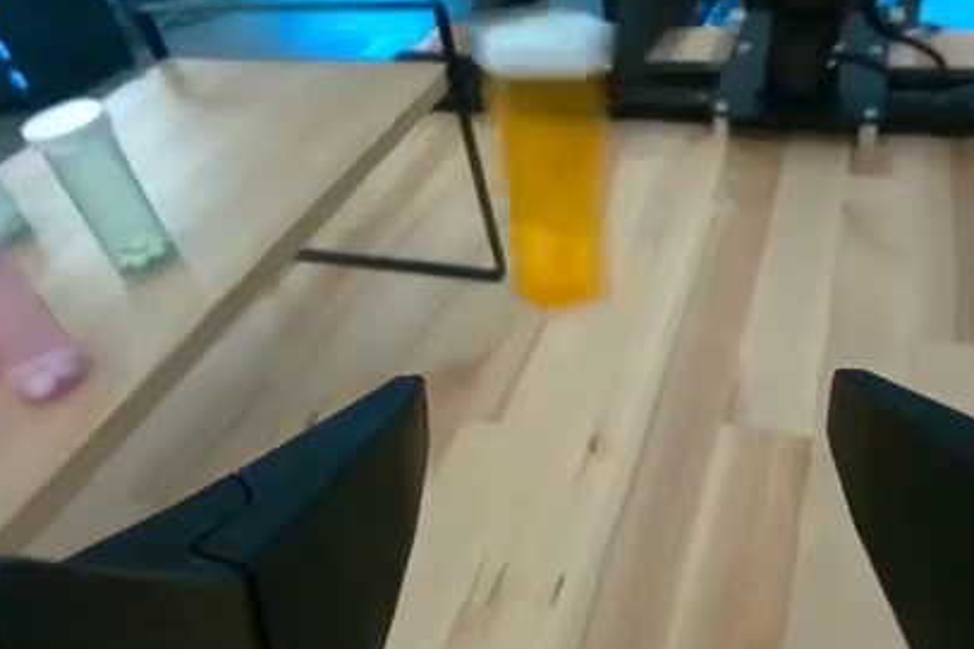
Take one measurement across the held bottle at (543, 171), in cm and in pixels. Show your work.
True size ≈ 6.4 cm
Edges: (543, 10), (543, 307)
Apparent size = 307 − 10 = 297 px
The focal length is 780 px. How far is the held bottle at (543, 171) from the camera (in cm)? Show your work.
Depth = focal length × true size / apparent size = 780 × 6.4 / 297 = 16.8 cm
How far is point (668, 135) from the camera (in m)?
0.611
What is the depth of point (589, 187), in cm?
16.8
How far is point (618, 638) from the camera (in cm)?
31.0
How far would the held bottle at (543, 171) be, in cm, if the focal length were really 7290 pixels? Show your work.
Depth = focal length × true size / apparent size = 7290 × 6.4 / 297 = 157.1 cm
